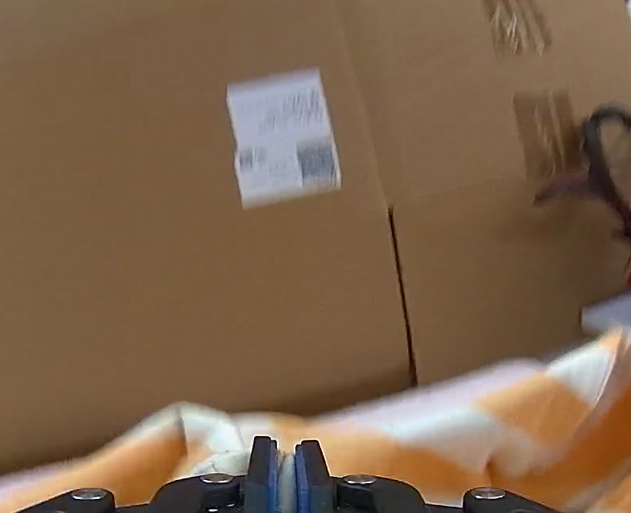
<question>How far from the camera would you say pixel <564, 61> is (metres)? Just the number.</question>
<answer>0.509</answer>
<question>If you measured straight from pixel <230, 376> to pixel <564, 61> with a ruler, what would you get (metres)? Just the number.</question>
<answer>0.425</answer>
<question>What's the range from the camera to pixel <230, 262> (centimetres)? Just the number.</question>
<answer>45.7</answer>
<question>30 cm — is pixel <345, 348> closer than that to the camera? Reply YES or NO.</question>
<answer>NO</answer>
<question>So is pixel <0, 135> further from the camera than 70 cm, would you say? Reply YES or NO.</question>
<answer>NO</answer>
